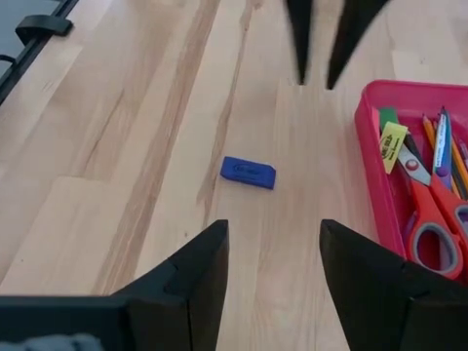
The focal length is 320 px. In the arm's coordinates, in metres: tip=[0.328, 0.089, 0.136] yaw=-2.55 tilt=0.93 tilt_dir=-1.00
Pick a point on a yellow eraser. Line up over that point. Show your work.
Yellow eraser: pixel (394, 131)
Where the gripper would land: (251, 311)
Offset right in the picture ≈ 0.136 m
Offset up in the picture ≈ 0.158 m
Picture right, in the arm's axes = (cos(yaw), sin(yaw)) = (cos(-2.55), sin(-2.55)) = (-0.830, -0.558)
Picture up, in the arm's axes = (-sin(yaw), cos(yaw)) = (0.558, -0.830)
Move = offset right × picture right + offset up × picture up = 0.136 × (-0.830, -0.558) + 0.158 × (0.558, -0.830) = (-0.025, -0.207) m
New position = tip + move = (0.328, 0.089) + (-0.025, -0.207) = (0.303, -0.118) m
Distance to move = √((-0.025)² + (-0.207)²) = 0.209 m
Lined up before moving (within 0.02 m)? 0.209 ≥ 0.02, so no
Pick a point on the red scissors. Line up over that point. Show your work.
Red scissors: pixel (448, 215)
Where the gripper would land: (251, 311)
Offset right in the picture ≈ 0.159 m
Offset up in the picture ≈ 0.069 m
Picture right, in the arm's axes = (cos(yaw), sin(yaw)) = (cos(-2.55), sin(-2.55)) = (-0.830, -0.558)
Picture up, in the arm's axes = (-sin(yaw), cos(yaw)) = (0.558, -0.830)
Move = offset right × picture right + offset up × picture up = 0.159 × (-0.830, -0.558) + 0.069 × (0.558, -0.830) = (-0.093, -0.146) m
New position = tip + move = (0.328, 0.089) + (-0.093, -0.146) = (0.235, -0.057) m
Distance to move = √((-0.093)² + (-0.146)²) = 0.173 m
Lined up before moving (within 0.02 m)? 0.173 ≥ 0.02, so no
